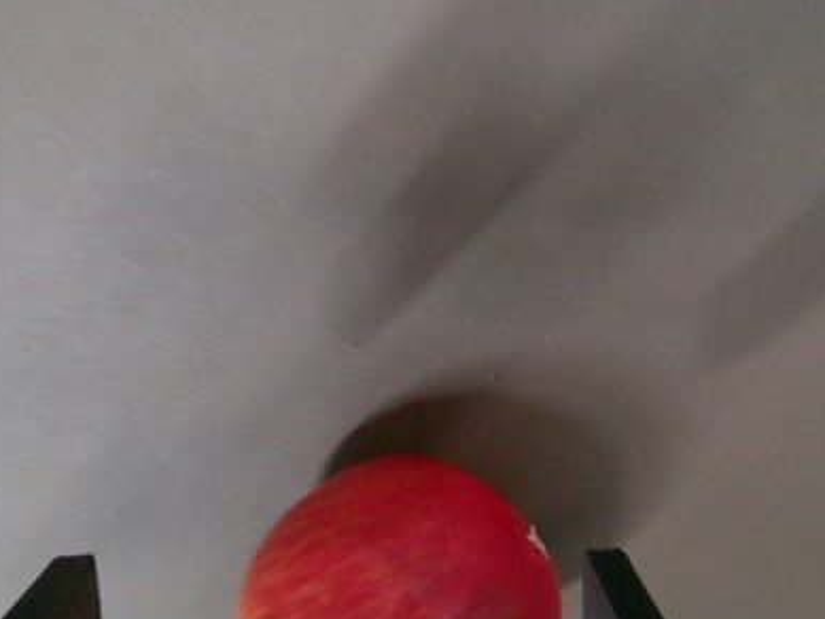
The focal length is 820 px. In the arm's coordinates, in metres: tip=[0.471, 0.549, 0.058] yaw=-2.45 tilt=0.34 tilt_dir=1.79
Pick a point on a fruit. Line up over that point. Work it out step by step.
Fruit: at (397, 617)
Where the gripper would land: (348, 551)
Offset right in the picture ≈ 0.011 m
Offset up in the picture ≈ -0.007 m
Picture right, in the arm's axes = (cos(yaw), sin(yaw)) = (cos(-2.45), sin(-2.45)) = (-0.770, -0.638)
Picture up, in the arm's axes = (-sin(yaw), cos(yaw)) = (0.638, -0.770)
Move = offset right × picture right + offset up × picture up = 0.011 × (-0.770, -0.638) + (-0.007) × (0.638, -0.770) = (-0.013, -0.002) m
Goal = tip + move = (0.471, 0.549) + (-0.013, -0.002) = (0.458, 0.547) m
Length of the move = √((-0.013)² + (-0.002)²) = 0.013 m
Already lined up (within 0.02 m)? 0.013 < 0.02, so yes
